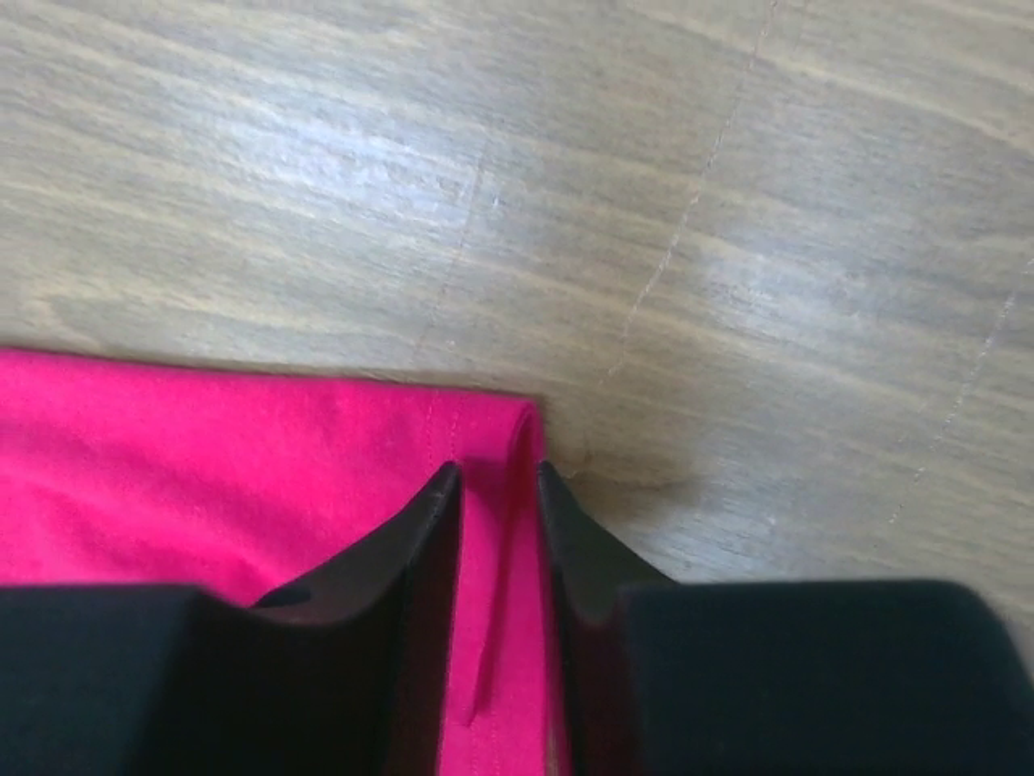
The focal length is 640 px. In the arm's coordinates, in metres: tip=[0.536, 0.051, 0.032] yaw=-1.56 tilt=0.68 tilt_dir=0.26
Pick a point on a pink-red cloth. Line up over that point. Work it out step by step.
Pink-red cloth: pixel (223, 484)
Where the gripper would land: (503, 463)
Error right in the picture ≈ -0.079 m
Error up in the picture ≈ -0.010 m
Picture right, in the arm's axes = (cos(yaw), sin(yaw)) = (cos(-1.56), sin(-1.56)) = (0.011, -1.000)
Picture up, in the arm's axes = (-sin(yaw), cos(yaw)) = (1.000, 0.011)
Move = error right × picture right + error up × picture up = -0.079 × (0.011, -1.000) + (-0.010) × (1.000, 0.011) = (-0.011, 0.079) m
Target = tip + move = (0.536, 0.051) + (-0.011, 0.079) = (0.525, 0.130) m
Length of the move = √((-0.011)² + 0.079²) = 0.080 m
Already lined up (within 0.02 m)? 0.080 ≥ 0.02, so no
